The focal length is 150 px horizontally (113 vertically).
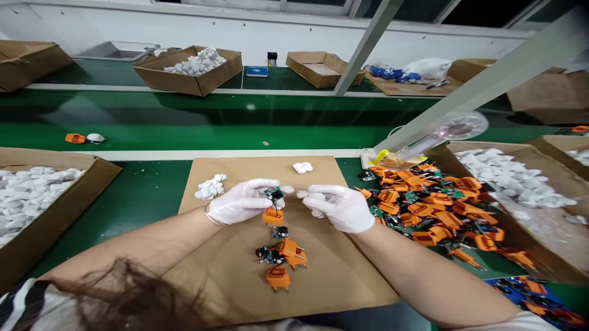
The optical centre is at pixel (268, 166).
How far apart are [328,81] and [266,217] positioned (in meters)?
0.769

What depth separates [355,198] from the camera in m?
0.239

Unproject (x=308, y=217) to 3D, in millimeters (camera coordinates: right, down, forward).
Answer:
(83, 141, 303)

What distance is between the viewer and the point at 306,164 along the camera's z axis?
0.370 metres

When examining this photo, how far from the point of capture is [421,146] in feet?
1.018

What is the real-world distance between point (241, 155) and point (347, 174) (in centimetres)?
29.2

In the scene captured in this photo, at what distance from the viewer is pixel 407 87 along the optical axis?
758 millimetres

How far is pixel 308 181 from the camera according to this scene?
380 mm

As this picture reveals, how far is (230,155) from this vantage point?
1.326 feet

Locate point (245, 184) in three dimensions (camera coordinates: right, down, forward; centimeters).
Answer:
(-4.3, 4.4, 26.3)

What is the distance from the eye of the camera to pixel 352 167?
40.2 centimetres

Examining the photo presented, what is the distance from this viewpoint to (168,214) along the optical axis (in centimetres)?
30.3

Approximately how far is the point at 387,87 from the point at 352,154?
0.664 m

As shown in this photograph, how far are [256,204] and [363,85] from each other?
936 millimetres

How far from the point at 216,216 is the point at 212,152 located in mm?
234

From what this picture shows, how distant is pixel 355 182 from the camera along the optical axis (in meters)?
0.373

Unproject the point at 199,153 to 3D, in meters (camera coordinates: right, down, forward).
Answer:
(-0.188, -0.047, 0.393)
